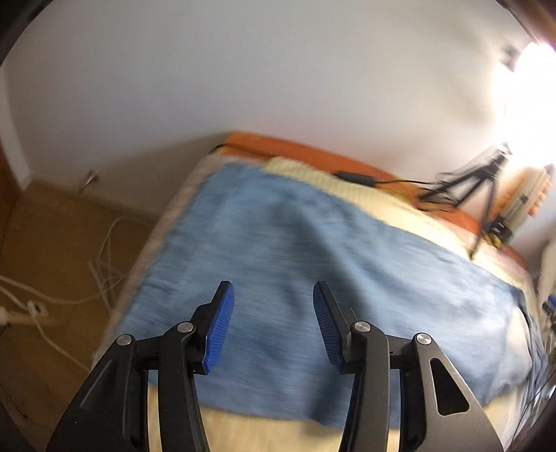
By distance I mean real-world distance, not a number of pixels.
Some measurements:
The distance of the spot at pixel (240, 180) from the spot at pixel (389, 209) is about 20.4 cm.
A string stretched from the spot at pixel (212, 176) to the spot at pixel (255, 221) would measure 8.4 cm.
In this photo, of the spot at pixel (196, 233) and the spot at pixel (389, 209), the one closer to the camera is the spot at pixel (196, 233).
The range from the camera to the spot at pixel (240, 180) is 24.4 cm.
Seen from the camera, the spot at pixel (411, 220) lies at a depth of 26.2 cm.
